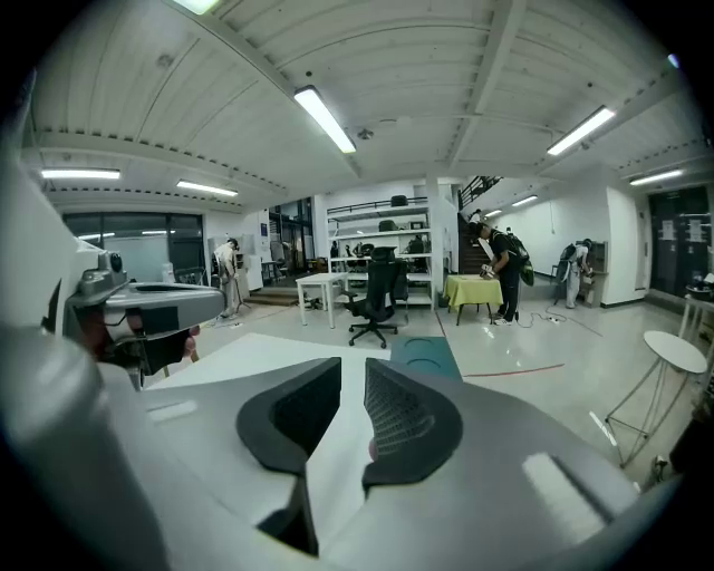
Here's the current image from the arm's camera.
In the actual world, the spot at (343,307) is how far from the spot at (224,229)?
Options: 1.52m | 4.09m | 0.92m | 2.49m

4.09m

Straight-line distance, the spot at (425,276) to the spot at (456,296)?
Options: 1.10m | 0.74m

1.10m

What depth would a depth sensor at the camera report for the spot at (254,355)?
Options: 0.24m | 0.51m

0.51m

